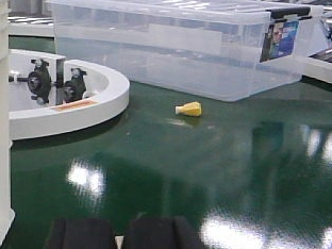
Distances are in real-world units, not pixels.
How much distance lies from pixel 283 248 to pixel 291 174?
0.204m

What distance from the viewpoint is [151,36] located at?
46.92 inches

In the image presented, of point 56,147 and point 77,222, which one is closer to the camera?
point 77,222

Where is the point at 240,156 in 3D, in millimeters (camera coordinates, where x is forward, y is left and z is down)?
(759, -104, 45)

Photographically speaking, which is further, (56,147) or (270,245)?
(56,147)

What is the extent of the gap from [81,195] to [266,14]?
0.622 meters

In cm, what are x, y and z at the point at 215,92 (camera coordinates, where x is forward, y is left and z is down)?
(109.2, -10.1, -6.4)

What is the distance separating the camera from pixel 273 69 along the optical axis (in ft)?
3.836

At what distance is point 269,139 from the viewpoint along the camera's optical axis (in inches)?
33.19

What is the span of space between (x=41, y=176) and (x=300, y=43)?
78.6 cm

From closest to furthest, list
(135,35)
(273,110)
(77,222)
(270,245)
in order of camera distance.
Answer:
(77,222) < (270,245) < (273,110) < (135,35)

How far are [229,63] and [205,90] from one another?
0.079 metres

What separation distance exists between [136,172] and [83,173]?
0.068m

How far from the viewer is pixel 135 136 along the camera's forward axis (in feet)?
2.654

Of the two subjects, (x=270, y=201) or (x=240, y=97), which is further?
(x=240, y=97)

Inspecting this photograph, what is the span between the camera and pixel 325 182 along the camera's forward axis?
0.680m

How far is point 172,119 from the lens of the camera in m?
0.908

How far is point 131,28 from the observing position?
1.224m

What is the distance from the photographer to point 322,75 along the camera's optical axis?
1266 millimetres

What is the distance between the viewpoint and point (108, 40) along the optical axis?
128.0 cm

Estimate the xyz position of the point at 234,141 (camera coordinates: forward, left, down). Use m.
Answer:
(0.820, -0.104, 0.025)

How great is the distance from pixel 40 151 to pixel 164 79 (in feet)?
1.731

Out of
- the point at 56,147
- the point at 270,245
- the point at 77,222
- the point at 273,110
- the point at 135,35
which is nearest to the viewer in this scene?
the point at 77,222
